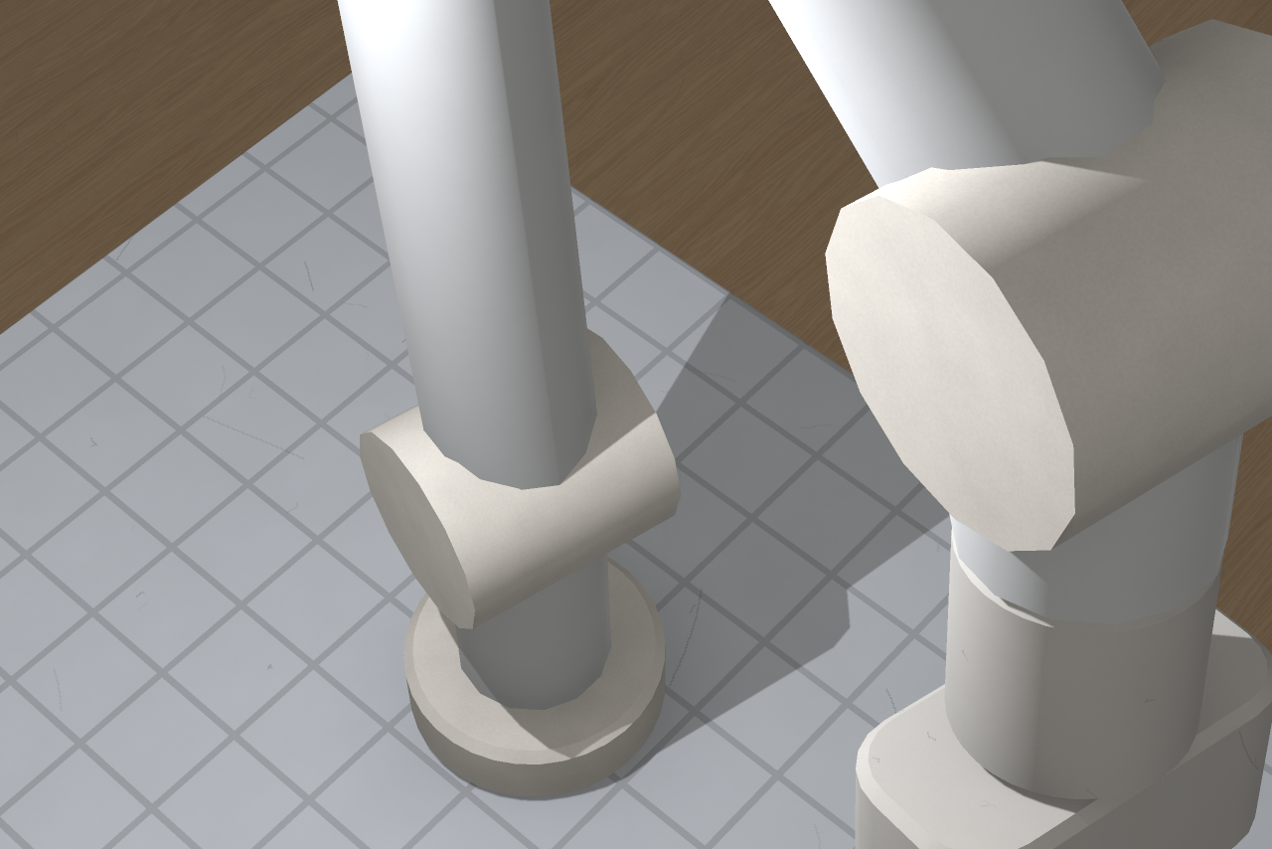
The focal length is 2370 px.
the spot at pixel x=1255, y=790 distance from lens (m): 0.608
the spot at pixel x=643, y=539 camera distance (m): 1.035
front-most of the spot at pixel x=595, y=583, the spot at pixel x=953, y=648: spot at pixel x=953, y=648
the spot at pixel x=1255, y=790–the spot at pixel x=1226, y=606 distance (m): 1.289
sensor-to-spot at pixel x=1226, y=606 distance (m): 1.859
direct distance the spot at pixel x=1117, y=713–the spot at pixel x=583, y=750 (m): 0.423
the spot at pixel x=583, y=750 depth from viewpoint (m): 0.937
